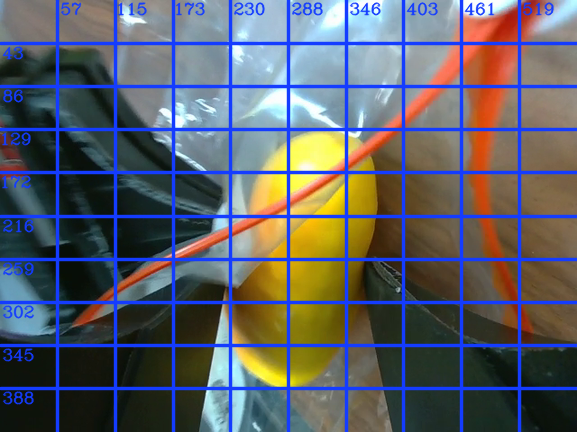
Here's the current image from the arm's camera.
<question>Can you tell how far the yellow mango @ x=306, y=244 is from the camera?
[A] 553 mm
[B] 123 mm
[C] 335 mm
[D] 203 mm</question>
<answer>[B]</answer>
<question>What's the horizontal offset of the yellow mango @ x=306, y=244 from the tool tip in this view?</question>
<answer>5 mm right</answer>
